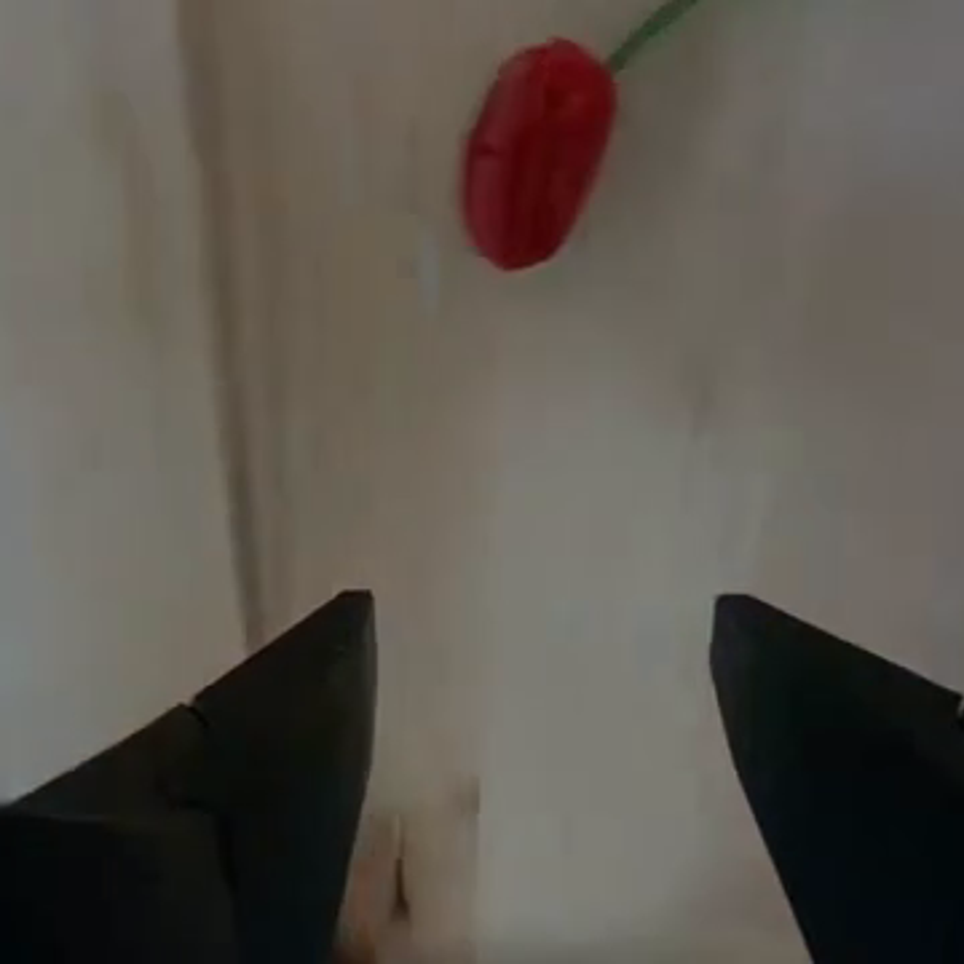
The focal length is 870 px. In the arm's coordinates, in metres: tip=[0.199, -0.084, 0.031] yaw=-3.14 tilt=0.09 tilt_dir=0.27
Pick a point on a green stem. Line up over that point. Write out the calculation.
Green stem: at (630, 44)
Going straight down, the gripper lands at: (546, 498)
Error right in the image ≈ 0.009 m
Error up in the image ≈ 0.072 m
Image right, in the arm's axes = (cos(yaw), sin(yaw)) = (cos(-3.14), sin(-3.14)) = (-1.000, -0.002)
Image up, in the arm's axes = (-sin(yaw), cos(yaw)) = (0.002, -1.000)
Move = error right * image right + error up * image up = 0.009 * (-1.000, -0.002) + 0.072 * (0.002, -1.000) = (-0.009, -0.072) m
Target = tip + move = (0.199, -0.084) + (-0.009, -0.072) = (0.190, -0.156) m
Distance to move = sqrt((-0.009)^2 + (-0.072)^2) = 0.073 m
Lined up before moving (within 0.02 m)? 0.073 >= 0.02, so no
